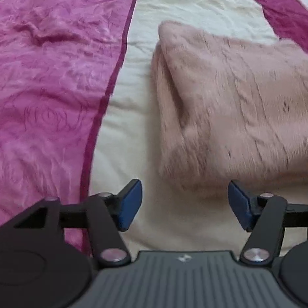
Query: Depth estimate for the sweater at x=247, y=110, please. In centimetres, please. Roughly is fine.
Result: Looks like 20 centimetres.
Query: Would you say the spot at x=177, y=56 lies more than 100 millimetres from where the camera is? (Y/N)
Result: Y
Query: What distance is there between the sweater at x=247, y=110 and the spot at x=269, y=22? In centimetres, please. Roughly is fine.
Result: Around 37 centimetres, point to point.
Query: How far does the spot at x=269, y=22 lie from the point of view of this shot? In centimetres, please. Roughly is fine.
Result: It's about 43 centimetres away.
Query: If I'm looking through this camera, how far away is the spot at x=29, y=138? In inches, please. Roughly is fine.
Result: 9 inches or so.
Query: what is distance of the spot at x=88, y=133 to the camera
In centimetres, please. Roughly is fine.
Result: 23 centimetres or so.
